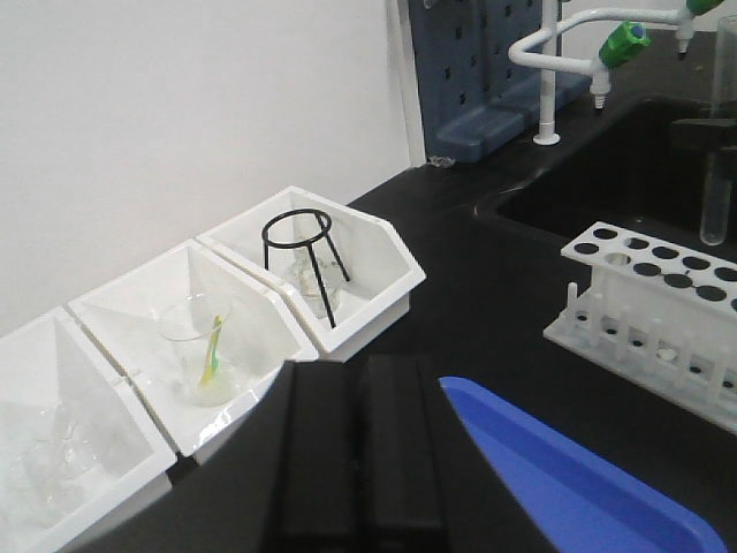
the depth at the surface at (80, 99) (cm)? 61.8
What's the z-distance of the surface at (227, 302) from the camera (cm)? 62.2
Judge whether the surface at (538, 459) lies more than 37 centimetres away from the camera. Yes
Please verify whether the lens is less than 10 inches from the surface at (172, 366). No
